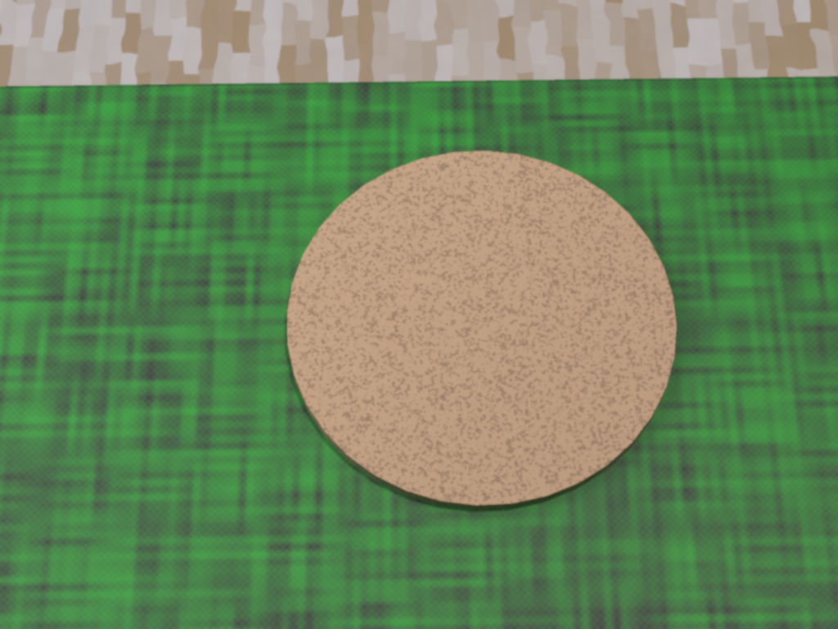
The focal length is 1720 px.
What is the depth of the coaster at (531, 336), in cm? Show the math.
Actual size ~ 9.4 cm
Edges: (288, 307), (673, 353)
Size in pixels = sqrt((673 - 288)**2 + (353 - 307)**2) = 388 px
Distance = focal length * actual size / size in pixels = 1720 * 9.4 / 388 = 41.7 cm
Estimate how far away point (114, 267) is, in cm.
42.9
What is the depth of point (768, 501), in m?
0.402
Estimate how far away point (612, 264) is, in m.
0.424
